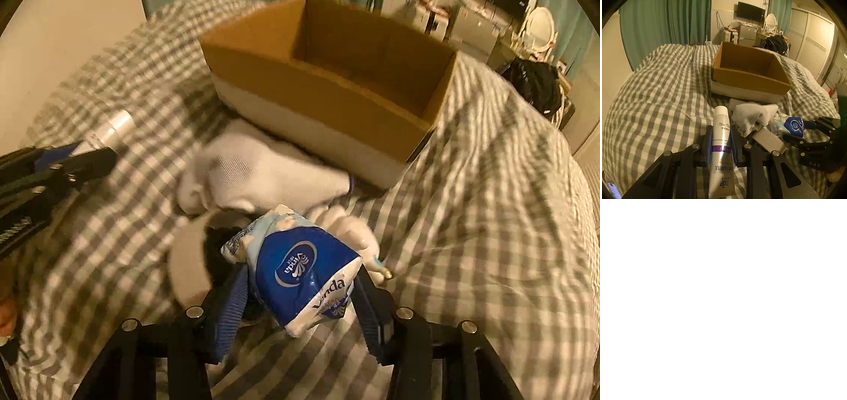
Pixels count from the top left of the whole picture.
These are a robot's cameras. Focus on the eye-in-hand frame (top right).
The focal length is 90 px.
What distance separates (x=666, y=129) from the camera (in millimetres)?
121

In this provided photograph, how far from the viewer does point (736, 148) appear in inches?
3.02

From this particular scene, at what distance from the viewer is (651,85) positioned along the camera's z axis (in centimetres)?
17.0

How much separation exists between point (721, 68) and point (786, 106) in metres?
0.239

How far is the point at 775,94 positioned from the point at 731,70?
14.0 cm

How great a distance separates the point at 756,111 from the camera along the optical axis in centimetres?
18.2

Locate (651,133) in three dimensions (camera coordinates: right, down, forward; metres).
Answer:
(-0.101, 0.042, 0.106)

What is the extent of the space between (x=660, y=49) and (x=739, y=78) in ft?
1.100

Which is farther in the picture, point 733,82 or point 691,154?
point 733,82

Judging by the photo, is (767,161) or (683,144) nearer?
(767,161)

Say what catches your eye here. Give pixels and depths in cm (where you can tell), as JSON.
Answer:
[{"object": "wardrobe", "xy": [813, 38]}, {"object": "white cream tube", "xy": [721, 147], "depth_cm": 9.0}, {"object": "checked bedspread", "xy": [655, 95], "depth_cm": 16.0}]

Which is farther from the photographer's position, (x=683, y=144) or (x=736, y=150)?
(x=683, y=144)

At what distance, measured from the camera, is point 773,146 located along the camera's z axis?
0.464 feet

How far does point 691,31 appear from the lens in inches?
63.86

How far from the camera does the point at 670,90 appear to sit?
0.623 ft

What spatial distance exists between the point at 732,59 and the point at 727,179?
0.380m

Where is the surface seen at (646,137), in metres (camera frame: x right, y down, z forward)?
(-0.105, 0.047, 0.097)

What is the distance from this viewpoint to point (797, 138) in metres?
0.115
